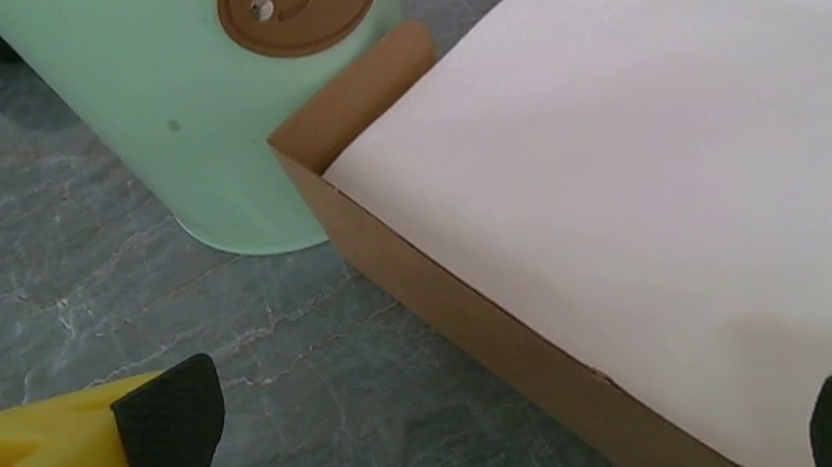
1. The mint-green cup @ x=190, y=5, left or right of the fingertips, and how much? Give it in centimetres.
left 7.0
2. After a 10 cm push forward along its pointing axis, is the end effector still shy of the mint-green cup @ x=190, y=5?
No.
